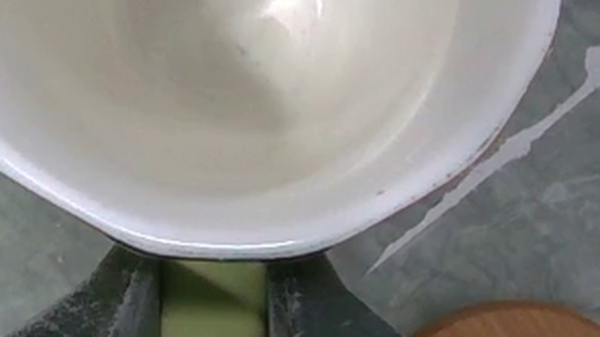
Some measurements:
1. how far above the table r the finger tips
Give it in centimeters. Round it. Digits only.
8
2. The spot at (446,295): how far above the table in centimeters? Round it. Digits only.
0
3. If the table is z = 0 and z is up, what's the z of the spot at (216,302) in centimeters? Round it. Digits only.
10
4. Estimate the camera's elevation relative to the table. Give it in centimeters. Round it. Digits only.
22
